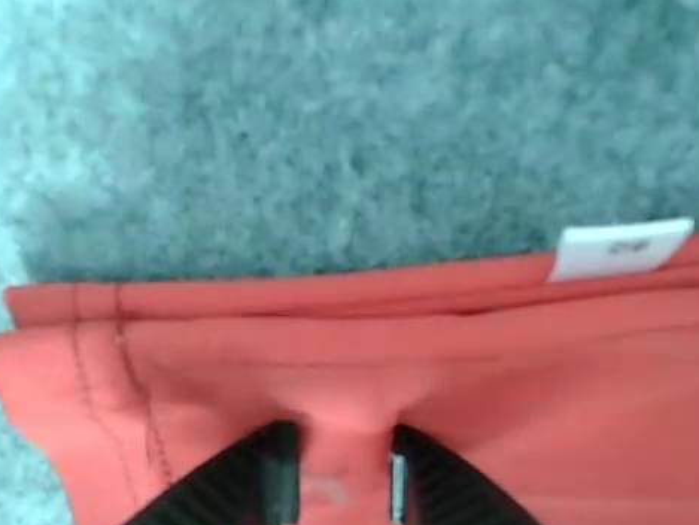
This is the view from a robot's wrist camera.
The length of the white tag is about 2.1 centimeters.
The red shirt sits 11.9 centimeters from the camera.
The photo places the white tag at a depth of 10.8 centimeters.
